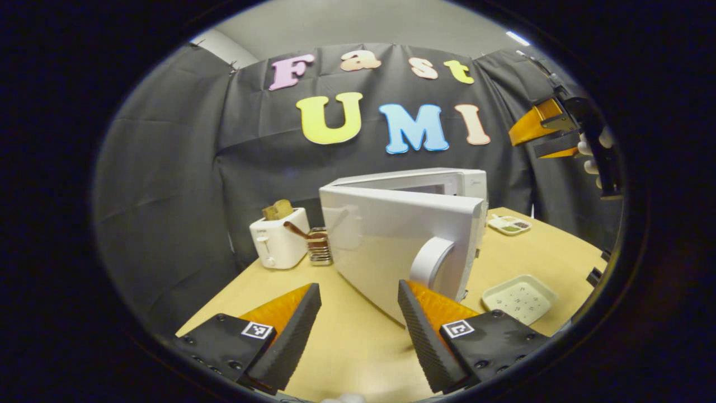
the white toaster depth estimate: 48.6 cm
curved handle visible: yep
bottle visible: nope
